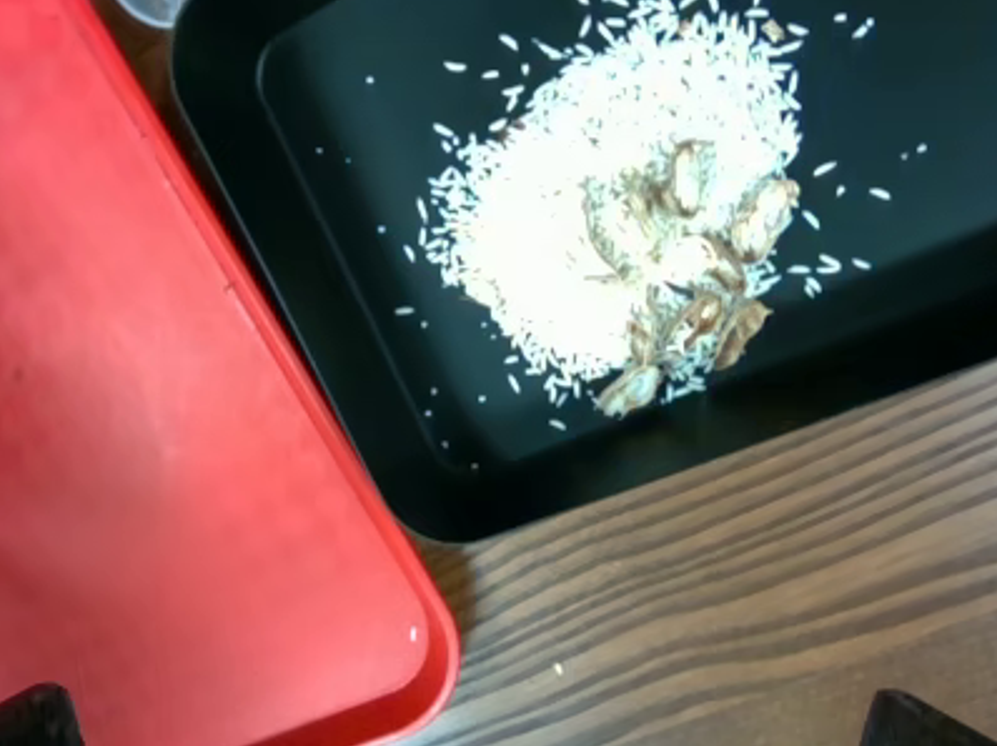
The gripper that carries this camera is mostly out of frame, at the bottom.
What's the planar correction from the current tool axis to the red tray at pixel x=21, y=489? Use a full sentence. The sideways and vertical offset from the gripper's axis to the red tray at pixel x=21, y=489 is 190 mm left and 94 mm down.
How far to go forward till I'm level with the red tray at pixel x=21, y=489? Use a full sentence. For the fingertips to be even with the red tray, the arm must advance 226 mm.
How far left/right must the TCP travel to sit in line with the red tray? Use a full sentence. Compared with the fingertips, the red tray sits off to the side by 190 mm left.
